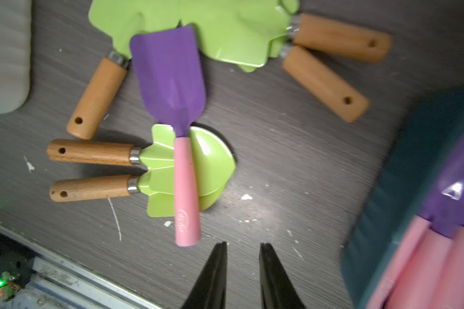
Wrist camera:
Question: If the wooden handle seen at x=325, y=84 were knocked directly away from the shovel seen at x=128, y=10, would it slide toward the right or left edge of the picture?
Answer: Right.

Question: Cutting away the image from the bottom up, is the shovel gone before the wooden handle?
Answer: No.

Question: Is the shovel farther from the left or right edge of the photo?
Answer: Right.

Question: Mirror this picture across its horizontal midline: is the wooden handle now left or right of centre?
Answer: Right.

